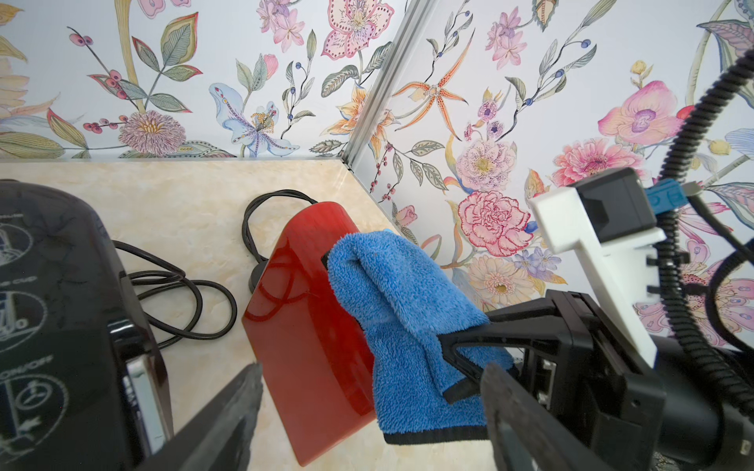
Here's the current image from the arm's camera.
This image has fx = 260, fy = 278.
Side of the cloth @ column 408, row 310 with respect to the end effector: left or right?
right

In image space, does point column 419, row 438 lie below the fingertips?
yes

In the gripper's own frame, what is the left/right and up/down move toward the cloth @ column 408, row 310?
right: 2.2 cm and down: 2.9 cm

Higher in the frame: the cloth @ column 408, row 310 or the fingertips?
the cloth @ column 408, row 310

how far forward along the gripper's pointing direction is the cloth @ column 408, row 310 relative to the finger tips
6.4 cm

